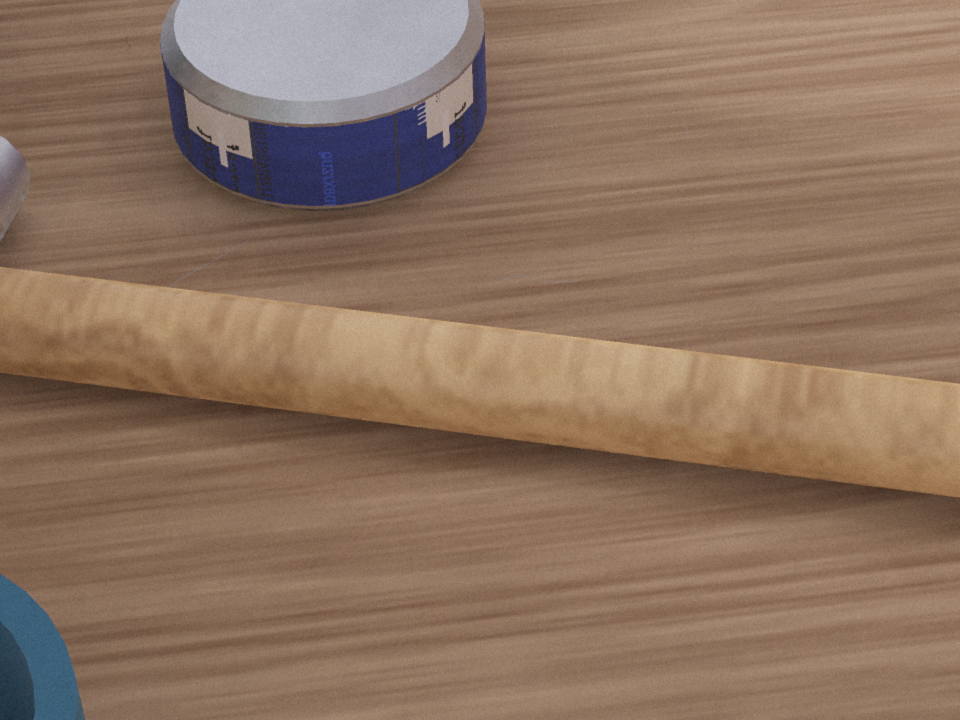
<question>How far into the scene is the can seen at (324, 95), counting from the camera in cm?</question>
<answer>The distance between the camera and the can seen at (324, 95) comes out to 55.8 centimetres.</answer>
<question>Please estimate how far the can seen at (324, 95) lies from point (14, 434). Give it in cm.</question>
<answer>The Euclidean distance from the can seen at (324, 95) to point (14, 434) measures 11.4 centimetres.</answer>
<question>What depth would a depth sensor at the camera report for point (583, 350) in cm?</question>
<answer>From where the picture was taken, point (583, 350) is about 50.1 centimetres away.</answer>
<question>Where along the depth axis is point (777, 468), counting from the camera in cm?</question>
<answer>The photo places point (777, 468) at a depth of 49.5 centimetres.</answer>
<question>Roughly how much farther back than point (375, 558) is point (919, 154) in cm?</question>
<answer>The difference in camera distance, point (919, 154) minus point (375, 558), is 10.1 centimetres.</answer>
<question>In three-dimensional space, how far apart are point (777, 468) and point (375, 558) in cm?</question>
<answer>The distance from point (777, 468) to point (375, 558) is 9.1 centimetres.</answer>
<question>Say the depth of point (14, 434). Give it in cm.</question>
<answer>Relative to the camera, point (14, 434) sits at a depth of 52.2 centimetres.</answer>
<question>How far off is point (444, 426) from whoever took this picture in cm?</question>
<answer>The scene depth at point (444, 426) is 50.8 centimetres.</answer>
